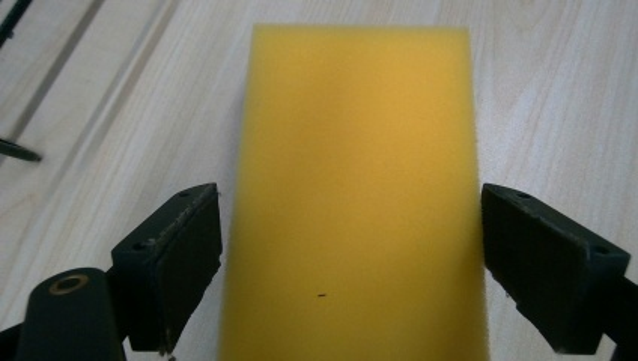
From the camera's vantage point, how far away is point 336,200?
0.090m

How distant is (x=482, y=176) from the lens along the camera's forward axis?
4.93 inches

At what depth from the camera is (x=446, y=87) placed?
0.319ft

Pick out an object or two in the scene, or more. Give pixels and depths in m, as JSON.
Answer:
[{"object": "yellow sponge", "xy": [354, 196], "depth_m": 0.090}]

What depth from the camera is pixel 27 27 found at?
0.486 feet

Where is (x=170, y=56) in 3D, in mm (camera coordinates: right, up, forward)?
(-65, 54, 142)

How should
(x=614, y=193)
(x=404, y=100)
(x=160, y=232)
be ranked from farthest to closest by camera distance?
(x=614, y=193) > (x=404, y=100) > (x=160, y=232)

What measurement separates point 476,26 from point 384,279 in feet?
0.392

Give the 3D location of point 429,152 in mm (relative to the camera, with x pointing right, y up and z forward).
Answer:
(31, 8, 93)

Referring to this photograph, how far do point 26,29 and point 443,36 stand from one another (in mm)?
180

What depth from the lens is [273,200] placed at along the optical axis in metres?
0.091

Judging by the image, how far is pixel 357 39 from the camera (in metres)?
0.102

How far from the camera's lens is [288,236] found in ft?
0.290

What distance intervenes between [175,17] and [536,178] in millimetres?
167

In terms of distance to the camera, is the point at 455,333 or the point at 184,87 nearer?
the point at 455,333

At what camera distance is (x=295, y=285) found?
8.6 centimetres

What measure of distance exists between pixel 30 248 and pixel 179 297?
0.318 feet

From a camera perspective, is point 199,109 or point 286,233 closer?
point 286,233
